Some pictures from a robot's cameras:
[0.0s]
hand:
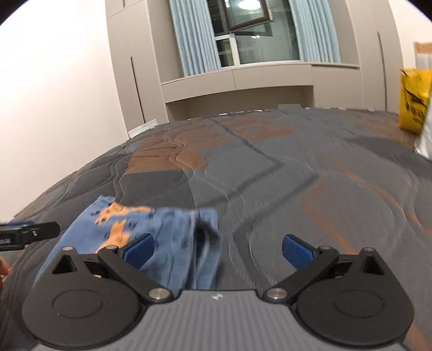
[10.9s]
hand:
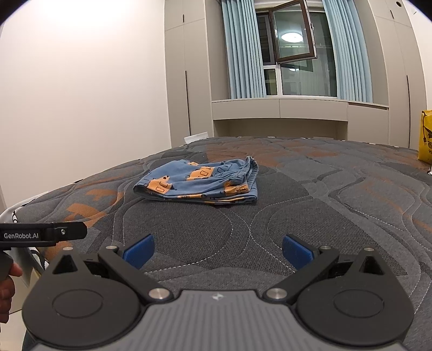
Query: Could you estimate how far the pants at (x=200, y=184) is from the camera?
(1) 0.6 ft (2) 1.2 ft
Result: (2) 1.2 ft
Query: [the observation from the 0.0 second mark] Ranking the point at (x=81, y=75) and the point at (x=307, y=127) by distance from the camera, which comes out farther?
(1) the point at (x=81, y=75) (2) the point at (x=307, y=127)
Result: (1) the point at (x=81, y=75)
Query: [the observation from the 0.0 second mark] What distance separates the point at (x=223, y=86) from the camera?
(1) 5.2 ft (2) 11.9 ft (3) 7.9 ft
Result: (1) 5.2 ft
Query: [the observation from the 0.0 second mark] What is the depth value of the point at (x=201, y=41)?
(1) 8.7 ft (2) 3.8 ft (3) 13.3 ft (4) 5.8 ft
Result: (4) 5.8 ft
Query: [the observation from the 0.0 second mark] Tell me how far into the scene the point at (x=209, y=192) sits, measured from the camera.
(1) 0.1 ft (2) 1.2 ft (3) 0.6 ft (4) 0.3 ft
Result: (2) 1.2 ft
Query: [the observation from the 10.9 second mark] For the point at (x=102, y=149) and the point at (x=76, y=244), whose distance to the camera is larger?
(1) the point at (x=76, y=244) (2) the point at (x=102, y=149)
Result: (2) the point at (x=102, y=149)
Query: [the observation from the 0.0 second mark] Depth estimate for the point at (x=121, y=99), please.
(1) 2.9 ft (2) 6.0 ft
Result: (2) 6.0 ft
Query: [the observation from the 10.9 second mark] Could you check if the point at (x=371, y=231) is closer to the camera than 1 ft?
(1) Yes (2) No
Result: (1) Yes
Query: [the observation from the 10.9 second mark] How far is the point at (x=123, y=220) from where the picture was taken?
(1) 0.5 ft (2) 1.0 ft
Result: (2) 1.0 ft
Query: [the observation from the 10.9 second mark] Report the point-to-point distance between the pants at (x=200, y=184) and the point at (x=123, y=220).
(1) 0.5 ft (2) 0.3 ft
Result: (1) 0.5 ft
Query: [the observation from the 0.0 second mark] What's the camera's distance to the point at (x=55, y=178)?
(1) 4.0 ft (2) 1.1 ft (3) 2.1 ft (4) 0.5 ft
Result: (1) 4.0 ft
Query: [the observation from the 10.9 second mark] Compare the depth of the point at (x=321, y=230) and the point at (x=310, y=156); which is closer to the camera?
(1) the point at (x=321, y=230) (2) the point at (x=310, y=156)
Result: (1) the point at (x=321, y=230)
